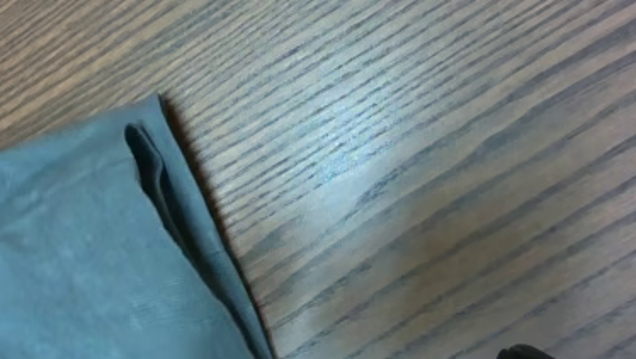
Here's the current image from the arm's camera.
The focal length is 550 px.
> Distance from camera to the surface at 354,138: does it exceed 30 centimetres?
no
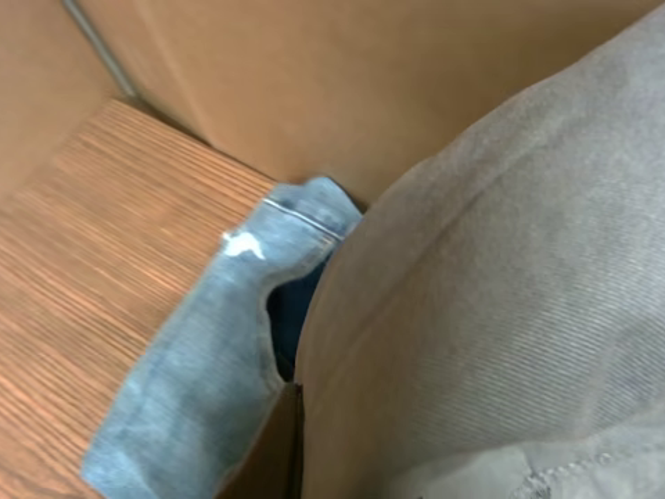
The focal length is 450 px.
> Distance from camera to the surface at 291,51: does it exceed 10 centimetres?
yes
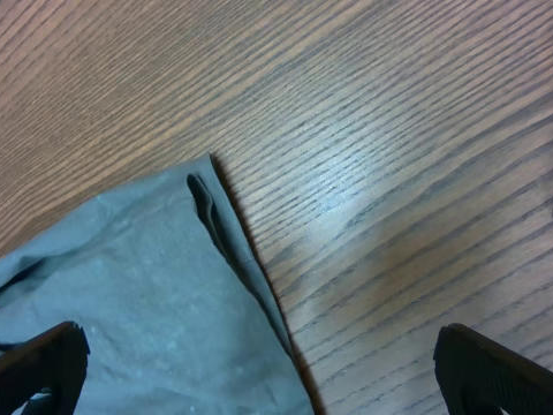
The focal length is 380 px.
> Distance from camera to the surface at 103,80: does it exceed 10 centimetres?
yes
